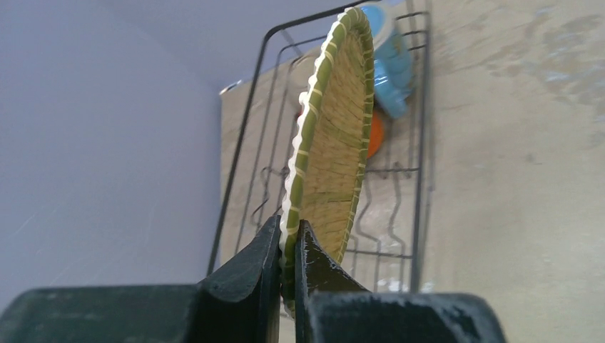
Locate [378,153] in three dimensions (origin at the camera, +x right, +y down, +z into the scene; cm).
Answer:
(10.5, -2.8, 44.8)

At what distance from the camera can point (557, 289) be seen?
11.95 inches

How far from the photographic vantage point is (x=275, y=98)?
1.961ft

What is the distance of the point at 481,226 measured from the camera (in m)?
0.354

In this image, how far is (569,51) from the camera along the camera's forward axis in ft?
1.211

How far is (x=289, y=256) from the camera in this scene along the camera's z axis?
0.095 metres

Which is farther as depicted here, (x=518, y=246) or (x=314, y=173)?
(x=518, y=246)

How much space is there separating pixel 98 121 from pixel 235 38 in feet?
0.936

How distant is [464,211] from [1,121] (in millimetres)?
546

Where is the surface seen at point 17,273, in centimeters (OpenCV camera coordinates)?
(-30.4, 10.6, 32.1)

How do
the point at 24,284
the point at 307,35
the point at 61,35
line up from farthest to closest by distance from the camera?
the point at 307,35
the point at 61,35
the point at 24,284

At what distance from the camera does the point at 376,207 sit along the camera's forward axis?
424 mm

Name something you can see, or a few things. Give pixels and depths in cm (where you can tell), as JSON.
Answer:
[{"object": "yellow woven plate", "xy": [332, 142], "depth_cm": 17.1}, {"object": "orange cup", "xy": [377, 133]}, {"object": "black wire dish rack", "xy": [421, 150]}, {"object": "blue mug", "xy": [392, 72], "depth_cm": 37.3}]

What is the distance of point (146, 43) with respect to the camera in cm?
55.9

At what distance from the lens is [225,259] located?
0.532m

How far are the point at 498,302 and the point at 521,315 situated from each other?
2.2cm

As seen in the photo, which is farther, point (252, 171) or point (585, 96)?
point (252, 171)

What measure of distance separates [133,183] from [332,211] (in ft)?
1.287
